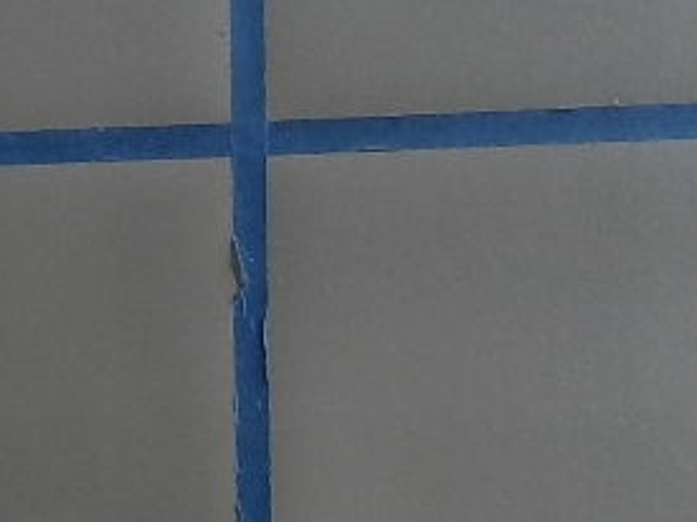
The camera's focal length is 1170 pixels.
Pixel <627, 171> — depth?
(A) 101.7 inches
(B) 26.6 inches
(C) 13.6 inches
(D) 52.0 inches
(C) 13.6 inches
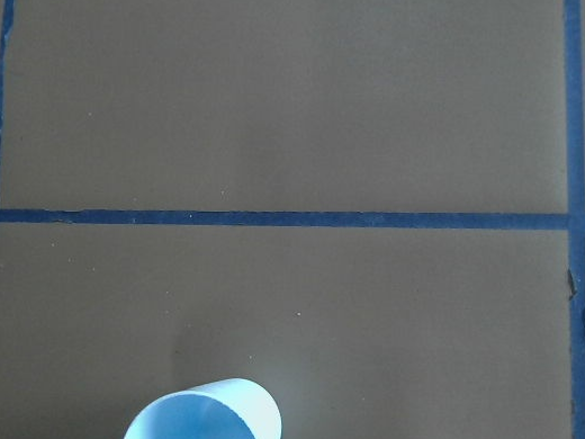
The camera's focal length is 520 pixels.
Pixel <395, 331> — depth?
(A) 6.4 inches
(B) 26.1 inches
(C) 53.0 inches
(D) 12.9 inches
(D) 12.9 inches
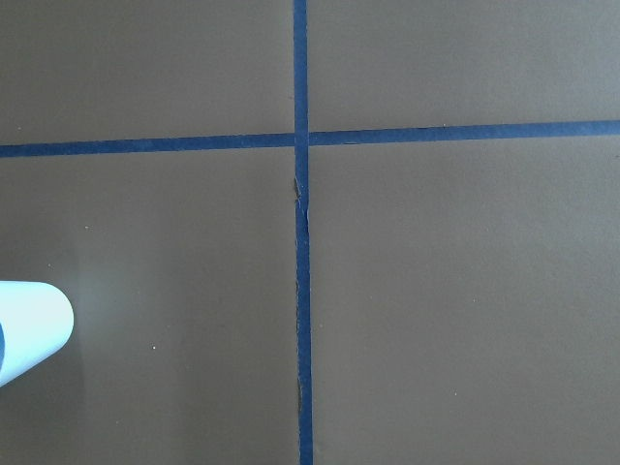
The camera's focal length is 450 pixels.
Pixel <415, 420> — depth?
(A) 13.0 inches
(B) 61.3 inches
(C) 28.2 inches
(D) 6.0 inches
(A) 13.0 inches
